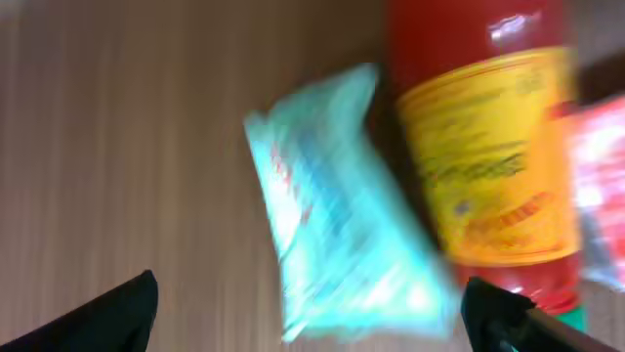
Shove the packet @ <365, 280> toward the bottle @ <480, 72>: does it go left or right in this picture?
right
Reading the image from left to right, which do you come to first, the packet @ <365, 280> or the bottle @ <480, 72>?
the packet
